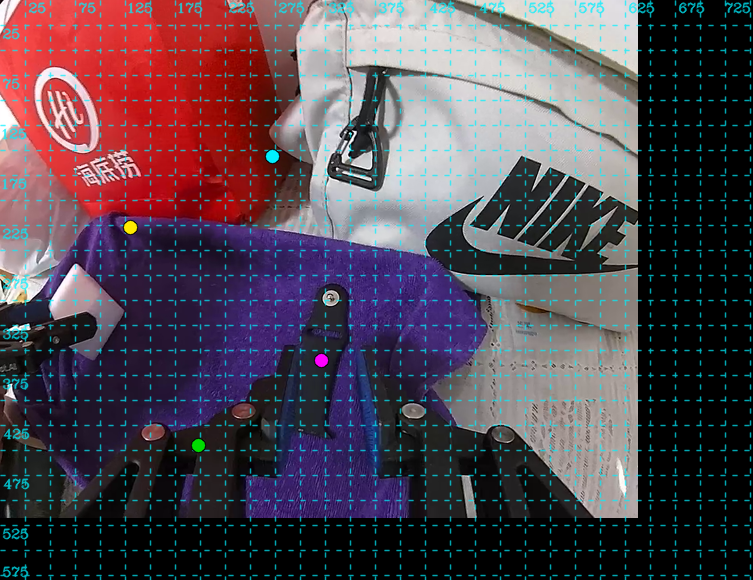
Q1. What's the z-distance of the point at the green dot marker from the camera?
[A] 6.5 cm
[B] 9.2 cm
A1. [A]

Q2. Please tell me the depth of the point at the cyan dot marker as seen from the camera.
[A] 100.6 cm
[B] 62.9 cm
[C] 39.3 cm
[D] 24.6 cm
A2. [D]

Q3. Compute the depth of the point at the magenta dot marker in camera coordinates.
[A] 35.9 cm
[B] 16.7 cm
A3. [B]

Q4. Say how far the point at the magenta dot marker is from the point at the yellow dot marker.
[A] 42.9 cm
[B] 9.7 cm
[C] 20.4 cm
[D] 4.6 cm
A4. [C]

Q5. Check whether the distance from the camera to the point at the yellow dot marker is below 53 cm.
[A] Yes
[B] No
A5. [A]

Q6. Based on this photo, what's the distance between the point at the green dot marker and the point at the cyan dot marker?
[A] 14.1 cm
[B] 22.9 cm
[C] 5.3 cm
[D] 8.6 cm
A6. [B]

